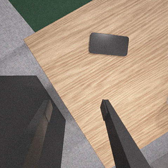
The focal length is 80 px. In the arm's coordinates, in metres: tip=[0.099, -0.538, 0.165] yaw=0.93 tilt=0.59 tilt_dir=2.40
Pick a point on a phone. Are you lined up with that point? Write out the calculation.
Phone: at (108, 44)
Where the gripper would land: (72, 85)
Offset right in the image ≈ 0.128 m
Offset up in the image ≈ 0.148 m
Image right, in the arm's axes = (cos(yaw), sin(yaw)) = (cos(0.93), sin(0.93)) = (0.598, 0.802)
Image up, in the arm's axes = (-sin(yaw), cos(yaw)) = (-0.802, 0.598)
Move = offset right × image right + offset up × image up = 0.128 × (0.598, 0.802) + 0.148 × (-0.802, 0.598) = (-0.042, 0.191) m
Goal = tip + move = (0.099, -0.538) + (-0.042, 0.191) = (0.057, -0.347) m
Length of the move = √((-0.042)² + 0.191²) = 0.196 m
Lined up (within 0.02 m)? 0.196 ≥ 0.02, so no
